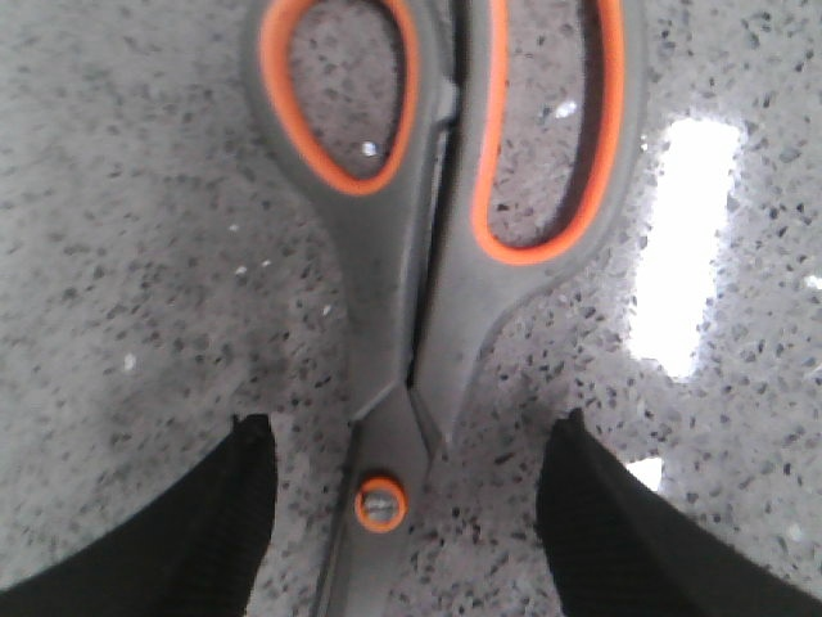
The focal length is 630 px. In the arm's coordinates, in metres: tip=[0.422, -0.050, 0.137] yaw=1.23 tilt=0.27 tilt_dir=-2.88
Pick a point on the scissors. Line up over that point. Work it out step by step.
Scissors: pixel (411, 297)
Going straight down, the gripper lands at: (416, 444)
Gap right in the image ~ -0.002 m
Gap up in the image ~ 0.030 m
Image right, in the arm's axes = (cos(yaw), sin(yaw)) = (cos(1.23), sin(1.23)) = (0.334, 0.942)
Image up, in the arm's axes = (-sin(yaw), cos(yaw)) = (-0.942, 0.334)
Move = gap right * image right + gap up * image up = -0.002 * (0.334, 0.942) + 0.030 * (-0.942, 0.334) = (-0.029, 0.008) m
Target = tip + move = (0.422, -0.050) + (-0.029, 0.008) = (0.393, -0.042) m
Length of the move = sqrt((-0.029)**2 + 0.008**2) = 0.030 m
Lined up before the move (within 0.02 m)? 0.030 >= 0.02, so no
